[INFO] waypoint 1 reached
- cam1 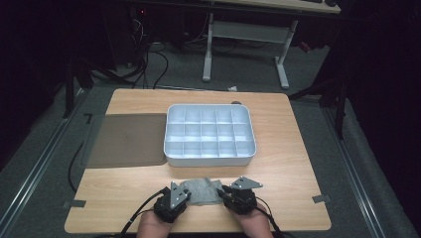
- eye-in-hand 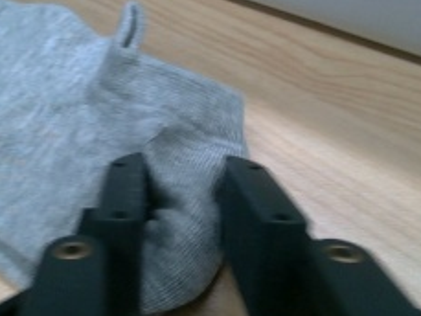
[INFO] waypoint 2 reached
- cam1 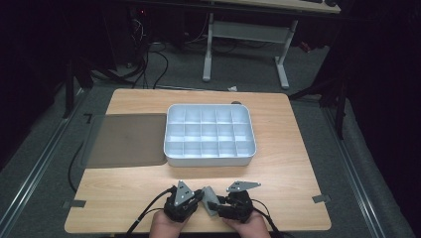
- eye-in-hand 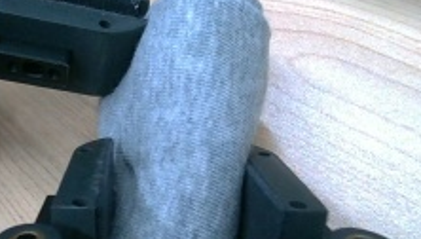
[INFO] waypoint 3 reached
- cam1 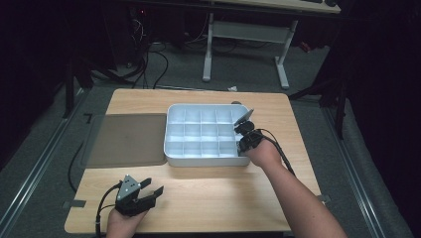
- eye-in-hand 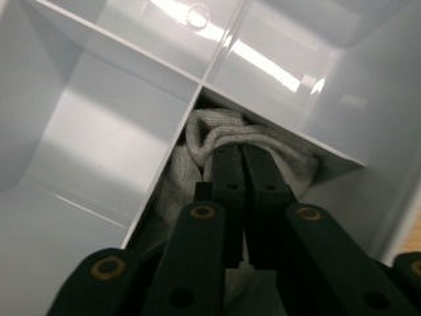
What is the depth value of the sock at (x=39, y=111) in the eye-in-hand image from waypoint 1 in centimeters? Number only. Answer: 11.7
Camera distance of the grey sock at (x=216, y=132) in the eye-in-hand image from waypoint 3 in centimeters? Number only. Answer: 9.9
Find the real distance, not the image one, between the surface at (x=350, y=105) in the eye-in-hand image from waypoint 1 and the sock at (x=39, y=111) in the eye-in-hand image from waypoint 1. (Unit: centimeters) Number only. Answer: 9.8
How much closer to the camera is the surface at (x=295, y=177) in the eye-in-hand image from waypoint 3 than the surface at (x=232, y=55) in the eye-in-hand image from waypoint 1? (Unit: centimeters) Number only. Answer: 4.3
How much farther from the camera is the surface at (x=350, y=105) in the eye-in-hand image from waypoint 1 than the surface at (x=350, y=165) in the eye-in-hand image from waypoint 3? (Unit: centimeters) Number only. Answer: 3.8
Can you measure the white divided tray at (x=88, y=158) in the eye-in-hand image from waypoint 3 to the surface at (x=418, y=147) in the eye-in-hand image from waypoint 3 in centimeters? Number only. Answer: 13.1
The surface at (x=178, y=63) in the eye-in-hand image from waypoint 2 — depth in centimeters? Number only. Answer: 8.3
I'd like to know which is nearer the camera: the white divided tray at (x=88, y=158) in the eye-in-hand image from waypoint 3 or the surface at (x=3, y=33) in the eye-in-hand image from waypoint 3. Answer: surface at (x=3, y=33) in the eye-in-hand image from waypoint 3
